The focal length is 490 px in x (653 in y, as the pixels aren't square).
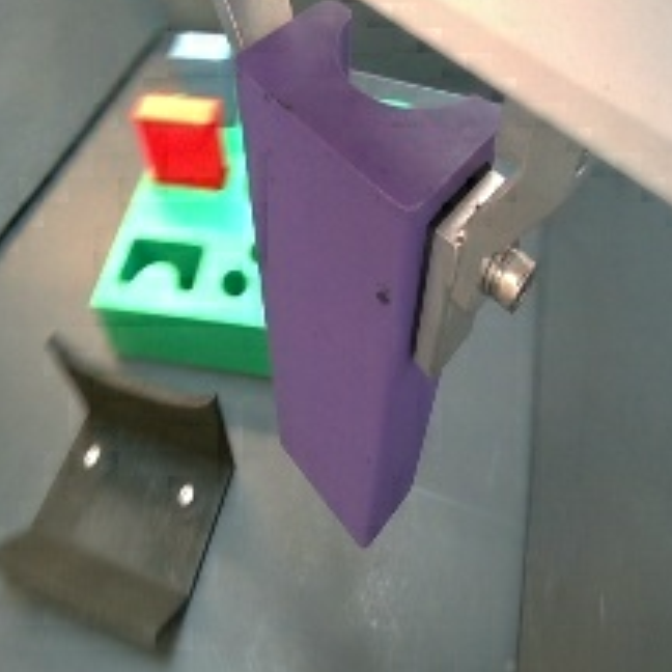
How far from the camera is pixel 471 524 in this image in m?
0.34

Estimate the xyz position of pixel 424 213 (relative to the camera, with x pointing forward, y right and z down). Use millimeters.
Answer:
(104, 19, -20)

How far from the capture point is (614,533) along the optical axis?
0.28 m

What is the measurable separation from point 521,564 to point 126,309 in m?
0.31

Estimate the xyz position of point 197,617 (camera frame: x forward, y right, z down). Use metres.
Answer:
(0.306, -0.089, 0.135)

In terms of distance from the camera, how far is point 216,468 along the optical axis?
346 millimetres

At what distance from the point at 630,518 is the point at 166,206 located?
0.38 meters

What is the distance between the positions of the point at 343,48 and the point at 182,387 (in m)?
0.30

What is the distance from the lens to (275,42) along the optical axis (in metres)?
0.13

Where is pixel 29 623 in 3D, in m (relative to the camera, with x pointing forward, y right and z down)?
(0.302, -0.196, 0.138)

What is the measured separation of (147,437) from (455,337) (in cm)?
28.7

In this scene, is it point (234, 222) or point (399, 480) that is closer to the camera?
point (399, 480)

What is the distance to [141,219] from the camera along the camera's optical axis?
15.87 inches

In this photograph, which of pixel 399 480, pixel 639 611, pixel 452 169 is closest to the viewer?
pixel 452 169

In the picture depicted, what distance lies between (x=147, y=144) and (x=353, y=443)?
1.034 feet

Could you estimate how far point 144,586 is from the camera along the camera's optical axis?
0.991 ft

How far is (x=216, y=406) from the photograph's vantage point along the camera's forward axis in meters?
0.30

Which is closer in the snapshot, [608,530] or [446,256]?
[446,256]

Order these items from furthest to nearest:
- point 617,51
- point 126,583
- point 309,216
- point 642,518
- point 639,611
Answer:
1. point 126,583
2. point 642,518
3. point 639,611
4. point 309,216
5. point 617,51

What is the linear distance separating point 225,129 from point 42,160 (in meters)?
0.20

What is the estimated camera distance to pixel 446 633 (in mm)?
303

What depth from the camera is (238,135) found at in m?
0.45
